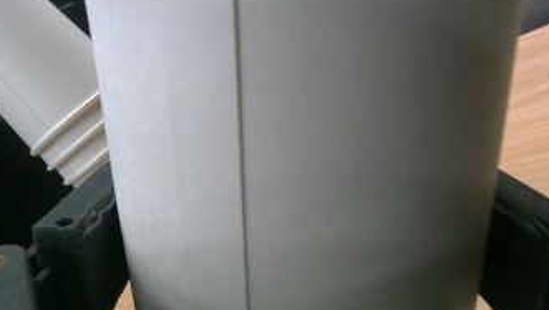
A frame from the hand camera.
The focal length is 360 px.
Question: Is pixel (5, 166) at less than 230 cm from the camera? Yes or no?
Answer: yes

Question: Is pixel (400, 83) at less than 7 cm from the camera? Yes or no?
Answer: yes

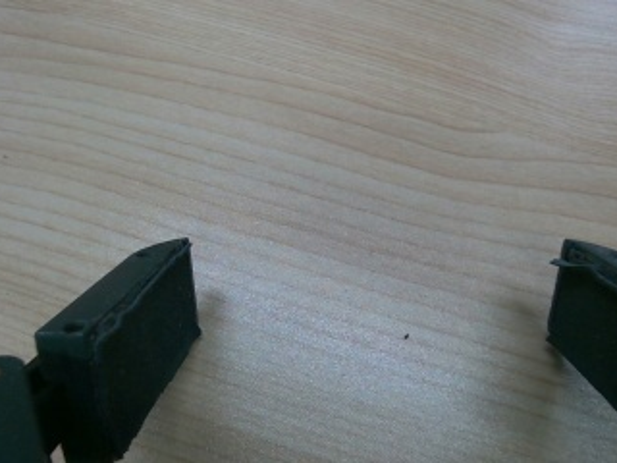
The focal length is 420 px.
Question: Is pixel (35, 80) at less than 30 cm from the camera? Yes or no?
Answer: yes

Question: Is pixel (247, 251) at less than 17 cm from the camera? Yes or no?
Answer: yes

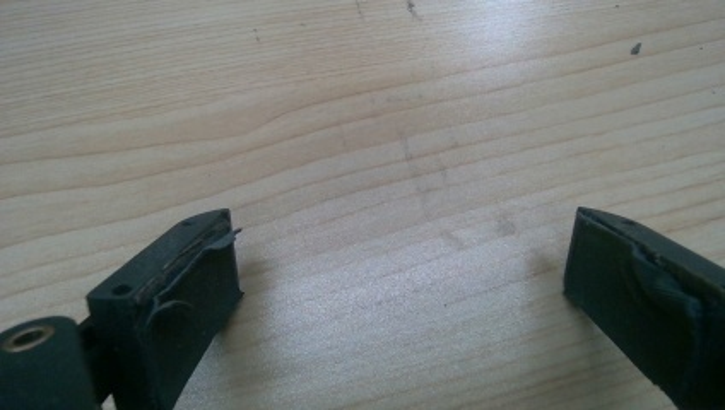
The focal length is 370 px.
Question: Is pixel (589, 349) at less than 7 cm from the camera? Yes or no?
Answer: no

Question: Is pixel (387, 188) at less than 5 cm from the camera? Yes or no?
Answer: no

